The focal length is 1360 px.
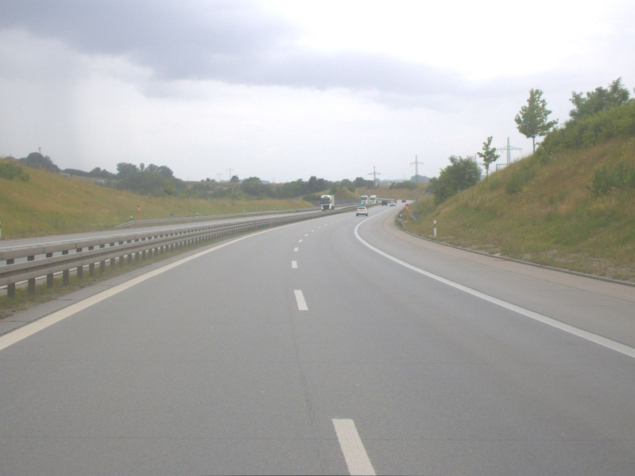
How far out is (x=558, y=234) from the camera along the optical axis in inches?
2126

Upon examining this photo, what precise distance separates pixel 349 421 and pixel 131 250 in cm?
2690

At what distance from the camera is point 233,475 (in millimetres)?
7915

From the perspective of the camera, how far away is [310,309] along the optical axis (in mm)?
21874

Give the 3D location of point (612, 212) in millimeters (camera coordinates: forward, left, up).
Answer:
(51029, -11029, 949)

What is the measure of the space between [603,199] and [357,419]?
154ft

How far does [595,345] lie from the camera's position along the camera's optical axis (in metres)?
16.5

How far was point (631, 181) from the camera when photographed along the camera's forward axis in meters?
55.3

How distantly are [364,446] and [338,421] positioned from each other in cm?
107

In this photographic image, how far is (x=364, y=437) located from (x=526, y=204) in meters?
70.1

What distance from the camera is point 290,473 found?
8.06 meters

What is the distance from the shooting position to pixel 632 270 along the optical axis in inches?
1380

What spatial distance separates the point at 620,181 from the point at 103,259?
101 feet

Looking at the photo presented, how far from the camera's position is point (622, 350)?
1585 cm

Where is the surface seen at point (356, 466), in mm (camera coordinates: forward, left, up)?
(8269, -236, -1380)

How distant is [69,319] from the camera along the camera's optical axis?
746 inches

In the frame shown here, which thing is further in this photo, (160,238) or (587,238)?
(587,238)

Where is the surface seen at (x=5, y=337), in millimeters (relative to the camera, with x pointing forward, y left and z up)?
(16217, 3724, -1178)

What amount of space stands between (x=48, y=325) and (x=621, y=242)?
2779cm
